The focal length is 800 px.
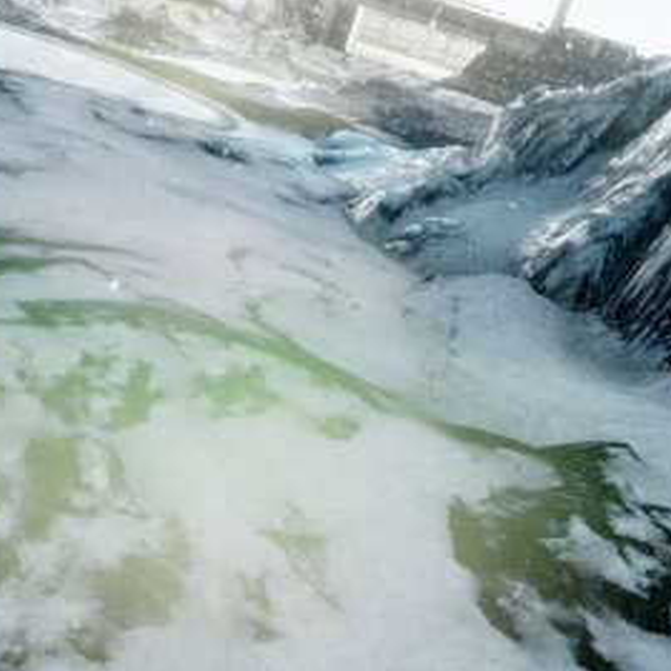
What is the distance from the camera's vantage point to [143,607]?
4322 mm

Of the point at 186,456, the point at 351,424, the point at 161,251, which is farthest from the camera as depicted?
the point at 161,251

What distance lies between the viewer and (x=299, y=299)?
365 inches

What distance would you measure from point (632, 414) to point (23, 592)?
19.4ft

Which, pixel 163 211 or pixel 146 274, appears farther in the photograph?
pixel 163 211

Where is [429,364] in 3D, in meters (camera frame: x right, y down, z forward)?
(0.94, 0.23, 9.13)

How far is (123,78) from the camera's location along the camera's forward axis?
21542 mm

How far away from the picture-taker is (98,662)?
3.99m

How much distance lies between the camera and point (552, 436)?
303 inches

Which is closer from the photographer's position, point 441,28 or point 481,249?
point 481,249

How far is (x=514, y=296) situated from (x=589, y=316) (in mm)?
915

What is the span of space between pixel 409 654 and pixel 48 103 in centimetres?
1252

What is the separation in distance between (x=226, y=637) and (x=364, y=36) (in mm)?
43083

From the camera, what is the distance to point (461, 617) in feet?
17.5

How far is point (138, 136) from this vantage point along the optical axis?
14.2 m

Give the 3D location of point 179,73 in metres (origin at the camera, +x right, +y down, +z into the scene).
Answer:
(-4.65, -7.81, 22.67)

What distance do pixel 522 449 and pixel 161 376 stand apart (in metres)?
3.20

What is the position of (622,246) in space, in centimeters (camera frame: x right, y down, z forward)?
(351, -121, 1071)

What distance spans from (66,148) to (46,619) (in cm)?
915

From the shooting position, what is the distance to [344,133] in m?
18.7

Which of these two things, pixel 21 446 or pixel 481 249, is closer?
pixel 21 446

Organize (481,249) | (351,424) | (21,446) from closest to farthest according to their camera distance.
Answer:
(21,446) → (351,424) → (481,249)

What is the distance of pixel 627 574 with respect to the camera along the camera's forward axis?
6002 millimetres
